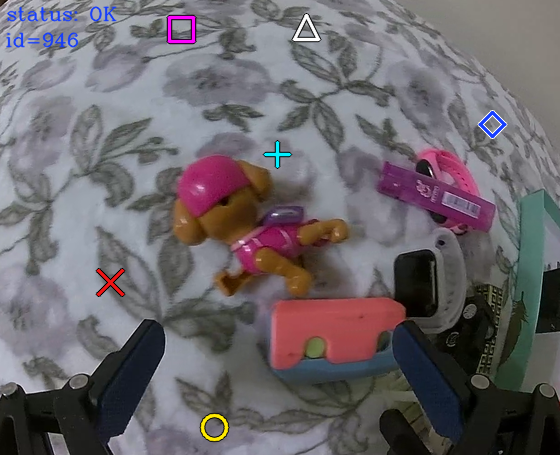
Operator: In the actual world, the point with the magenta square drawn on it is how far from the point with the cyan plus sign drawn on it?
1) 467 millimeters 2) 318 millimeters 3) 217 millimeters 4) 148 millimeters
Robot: 4) 148 millimeters
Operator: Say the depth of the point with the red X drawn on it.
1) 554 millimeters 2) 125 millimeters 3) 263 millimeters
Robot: 2) 125 millimeters
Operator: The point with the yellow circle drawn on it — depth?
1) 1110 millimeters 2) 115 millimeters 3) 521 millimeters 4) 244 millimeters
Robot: 2) 115 millimeters
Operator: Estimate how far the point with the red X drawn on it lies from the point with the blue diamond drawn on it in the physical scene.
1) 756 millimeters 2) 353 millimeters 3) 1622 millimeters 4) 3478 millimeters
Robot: 2) 353 millimeters
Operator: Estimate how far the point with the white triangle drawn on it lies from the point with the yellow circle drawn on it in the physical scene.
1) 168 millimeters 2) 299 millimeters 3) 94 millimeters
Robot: 2) 299 millimeters
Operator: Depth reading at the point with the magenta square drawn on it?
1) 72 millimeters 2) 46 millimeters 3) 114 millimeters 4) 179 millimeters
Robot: 4) 179 millimeters
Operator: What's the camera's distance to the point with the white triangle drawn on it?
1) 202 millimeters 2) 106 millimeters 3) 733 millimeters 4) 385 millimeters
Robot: 1) 202 millimeters
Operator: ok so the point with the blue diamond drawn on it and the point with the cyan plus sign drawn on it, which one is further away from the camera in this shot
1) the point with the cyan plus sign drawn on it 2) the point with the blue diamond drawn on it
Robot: 2) the point with the blue diamond drawn on it
